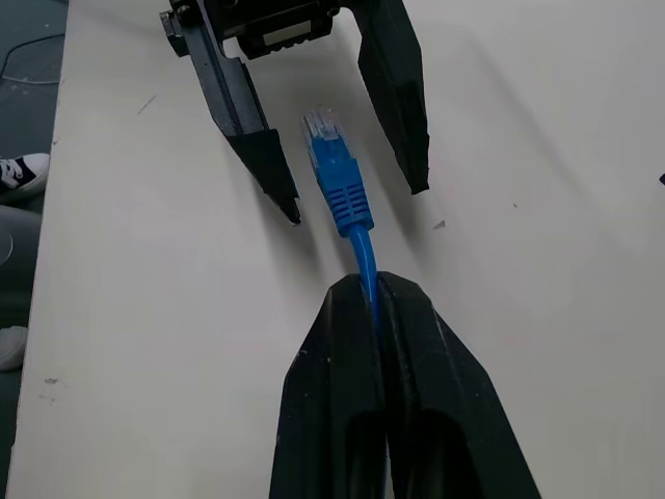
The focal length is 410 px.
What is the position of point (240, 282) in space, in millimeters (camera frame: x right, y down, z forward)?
(-35, 13, 165)

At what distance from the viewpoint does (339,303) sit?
7.8 cm

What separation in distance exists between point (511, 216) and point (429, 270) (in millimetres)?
48

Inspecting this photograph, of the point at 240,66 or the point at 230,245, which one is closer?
the point at 240,66

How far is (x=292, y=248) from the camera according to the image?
172 mm

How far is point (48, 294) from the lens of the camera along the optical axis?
163mm

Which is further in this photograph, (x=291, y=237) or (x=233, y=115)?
(x=291, y=237)

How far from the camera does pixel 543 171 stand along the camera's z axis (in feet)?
0.634

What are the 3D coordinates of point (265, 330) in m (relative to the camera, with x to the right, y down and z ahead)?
(-0.024, 0.031, 0.157)

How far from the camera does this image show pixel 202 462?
13.7 centimetres

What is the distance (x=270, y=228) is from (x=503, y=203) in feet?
0.343

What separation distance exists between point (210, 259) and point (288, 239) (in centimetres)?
3.3

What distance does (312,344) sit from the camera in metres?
0.072

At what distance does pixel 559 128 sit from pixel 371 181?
4.10 inches

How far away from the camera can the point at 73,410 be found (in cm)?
14.4

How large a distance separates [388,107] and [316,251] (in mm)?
64

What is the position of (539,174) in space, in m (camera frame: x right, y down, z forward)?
(0.101, -0.036, 0.192)

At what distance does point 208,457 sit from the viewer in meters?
0.137

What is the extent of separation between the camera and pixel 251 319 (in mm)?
159

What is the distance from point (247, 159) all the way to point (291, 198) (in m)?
0.019
